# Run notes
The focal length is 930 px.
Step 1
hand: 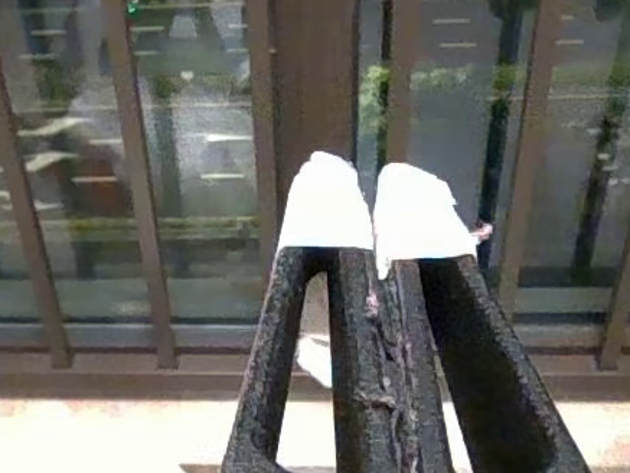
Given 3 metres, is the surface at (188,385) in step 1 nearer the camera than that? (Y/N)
Y

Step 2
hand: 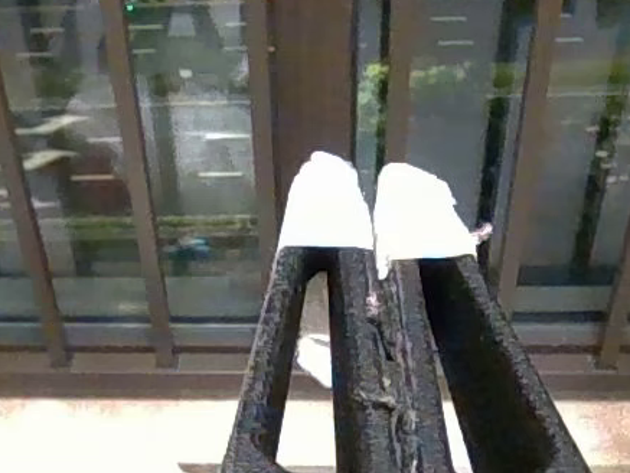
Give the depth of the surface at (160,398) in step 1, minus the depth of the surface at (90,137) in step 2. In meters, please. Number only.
0.205

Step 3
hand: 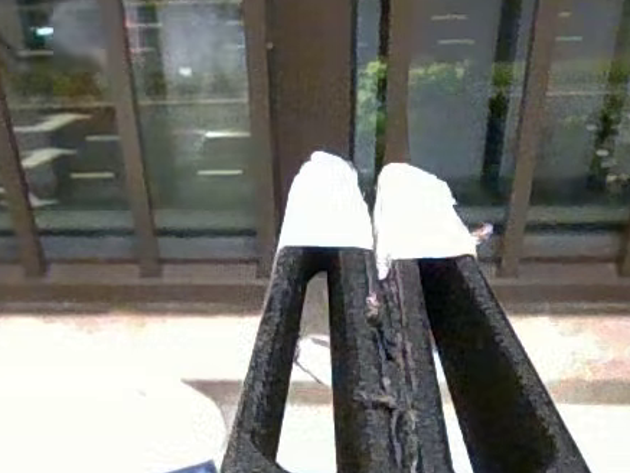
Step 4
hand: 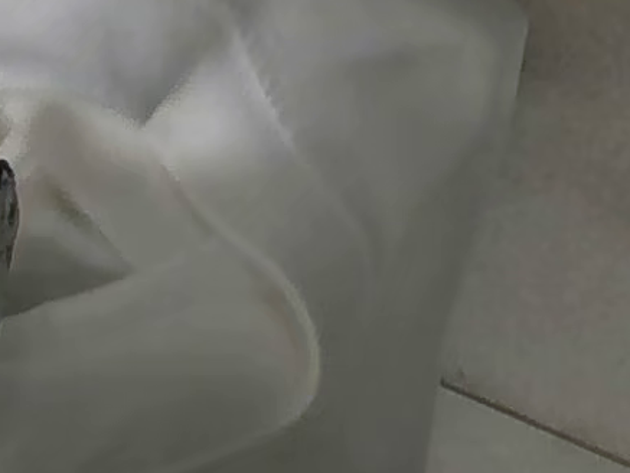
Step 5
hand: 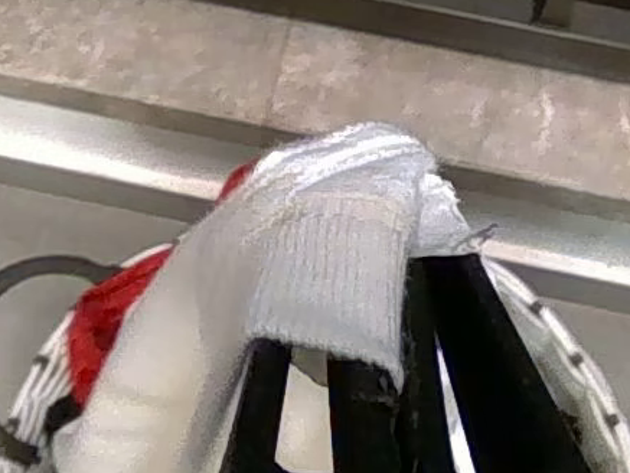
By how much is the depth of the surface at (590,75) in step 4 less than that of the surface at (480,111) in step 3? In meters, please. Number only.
0.398

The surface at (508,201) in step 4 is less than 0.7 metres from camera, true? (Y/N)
Y

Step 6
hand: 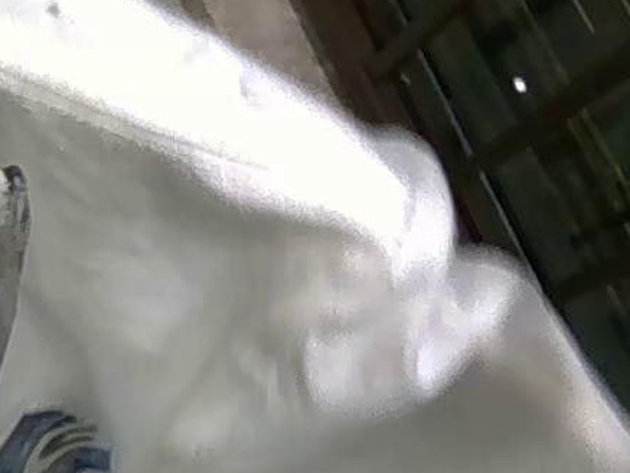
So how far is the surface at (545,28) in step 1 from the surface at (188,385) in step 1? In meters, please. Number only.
0.581

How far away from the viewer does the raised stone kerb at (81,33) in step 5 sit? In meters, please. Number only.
0.696

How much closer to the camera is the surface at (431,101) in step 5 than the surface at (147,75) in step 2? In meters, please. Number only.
0.188

